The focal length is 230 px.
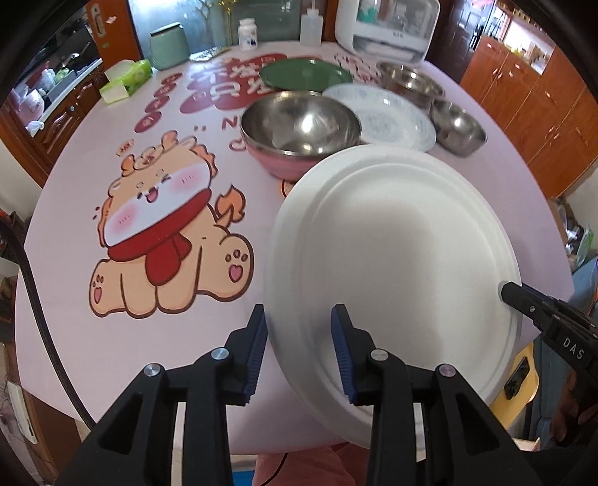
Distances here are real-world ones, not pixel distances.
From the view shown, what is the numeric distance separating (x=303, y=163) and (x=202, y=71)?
469 millimetres

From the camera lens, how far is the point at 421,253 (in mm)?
157

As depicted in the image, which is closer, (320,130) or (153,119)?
(320,130)

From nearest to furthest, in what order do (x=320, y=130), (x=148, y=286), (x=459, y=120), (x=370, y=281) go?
1. (x=370, y=281)
2. (x=148, y=286)
3. (x=320, y=130)
4. (x=459, y=120)

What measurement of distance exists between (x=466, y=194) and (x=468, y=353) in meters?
0.137

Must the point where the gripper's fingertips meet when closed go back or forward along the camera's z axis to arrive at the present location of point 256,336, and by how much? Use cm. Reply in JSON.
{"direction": "back", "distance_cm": 3.8}

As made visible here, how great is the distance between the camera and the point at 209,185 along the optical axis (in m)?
0.243

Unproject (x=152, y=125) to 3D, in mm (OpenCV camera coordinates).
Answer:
(-252, -224, 295)

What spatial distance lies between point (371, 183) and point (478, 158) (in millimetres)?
344

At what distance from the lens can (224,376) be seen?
0.070 meters

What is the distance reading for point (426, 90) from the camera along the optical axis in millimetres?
339

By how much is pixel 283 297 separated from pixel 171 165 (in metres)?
0.253

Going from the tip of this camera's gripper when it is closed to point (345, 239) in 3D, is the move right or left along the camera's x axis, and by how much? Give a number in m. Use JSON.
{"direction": "right", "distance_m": 0.032}

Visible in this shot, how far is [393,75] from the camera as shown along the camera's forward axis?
347 millimetres

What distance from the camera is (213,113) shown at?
11.87 inches

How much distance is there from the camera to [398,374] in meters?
0.066

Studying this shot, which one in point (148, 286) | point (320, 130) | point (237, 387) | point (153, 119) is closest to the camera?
point (237, 387)

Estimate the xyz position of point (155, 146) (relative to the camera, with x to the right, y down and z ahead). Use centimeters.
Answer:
(-21.5, -16.2, 27.2)

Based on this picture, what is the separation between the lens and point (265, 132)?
8.31 inches

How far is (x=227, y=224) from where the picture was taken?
22.5 centimetres

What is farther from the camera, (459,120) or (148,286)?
(459,120)

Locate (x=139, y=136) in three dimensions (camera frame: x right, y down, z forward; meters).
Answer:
(-0.269, -0.200, 0.284)

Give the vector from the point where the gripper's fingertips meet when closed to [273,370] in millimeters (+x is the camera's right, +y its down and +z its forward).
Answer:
(-20, 64, 46)

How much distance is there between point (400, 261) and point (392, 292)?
0.94 inches

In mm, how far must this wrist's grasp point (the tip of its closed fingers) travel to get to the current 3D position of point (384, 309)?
59

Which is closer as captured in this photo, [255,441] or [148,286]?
[255,441]

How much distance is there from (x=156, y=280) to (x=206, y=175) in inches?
5.27
